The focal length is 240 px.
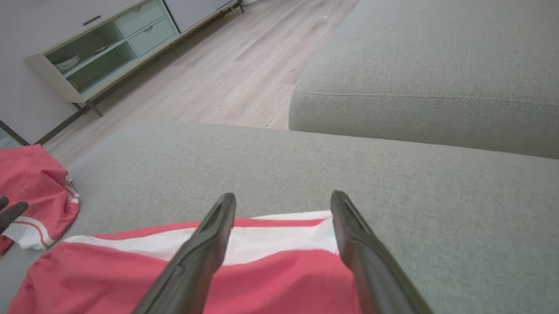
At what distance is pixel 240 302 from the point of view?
156 mm

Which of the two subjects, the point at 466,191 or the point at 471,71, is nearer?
the point at 466,191

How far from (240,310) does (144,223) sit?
0.184 metres

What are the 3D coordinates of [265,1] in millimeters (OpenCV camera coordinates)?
(-175, -1878, 3024)

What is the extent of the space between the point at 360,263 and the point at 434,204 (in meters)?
0.166

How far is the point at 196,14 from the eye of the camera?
7.680 ft

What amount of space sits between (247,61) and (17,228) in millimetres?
1585

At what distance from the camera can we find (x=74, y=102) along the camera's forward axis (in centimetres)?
174.2

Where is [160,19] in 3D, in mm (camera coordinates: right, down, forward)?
(-991, -1147, 2064)

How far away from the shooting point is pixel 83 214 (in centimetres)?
32.9

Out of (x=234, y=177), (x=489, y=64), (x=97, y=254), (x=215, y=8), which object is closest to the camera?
(x=97, y=254)

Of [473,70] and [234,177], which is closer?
[234,177]

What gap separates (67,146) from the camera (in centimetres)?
160.6

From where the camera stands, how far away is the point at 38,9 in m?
1.663

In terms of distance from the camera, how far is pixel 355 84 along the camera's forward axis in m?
0.447

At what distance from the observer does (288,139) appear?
339 millimetres

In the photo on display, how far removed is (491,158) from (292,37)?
179.3 centimetres

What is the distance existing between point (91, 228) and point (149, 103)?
1622mm

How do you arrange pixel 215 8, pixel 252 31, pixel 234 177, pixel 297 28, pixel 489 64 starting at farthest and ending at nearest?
pixel 215 8
pixel 252 31
pixel 297 28
pixel 489 64
pixel 234 177

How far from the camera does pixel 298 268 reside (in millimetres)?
153

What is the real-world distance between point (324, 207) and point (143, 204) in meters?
0.235

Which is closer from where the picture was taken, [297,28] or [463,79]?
[463,79]

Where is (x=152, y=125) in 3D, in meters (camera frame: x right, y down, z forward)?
(-0.269, -0.066, 0.510)
